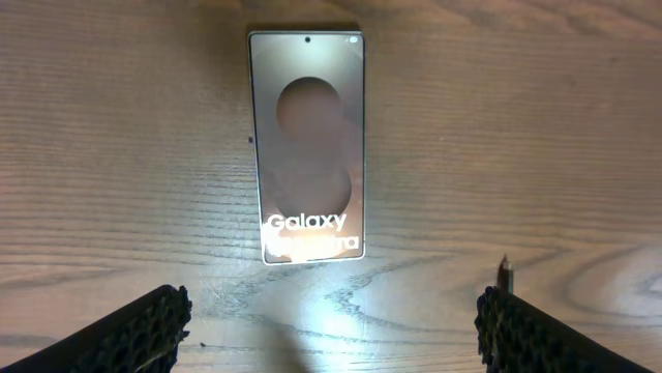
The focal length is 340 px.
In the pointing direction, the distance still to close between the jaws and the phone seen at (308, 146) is 0.153 meters.
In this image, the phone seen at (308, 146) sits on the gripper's left.
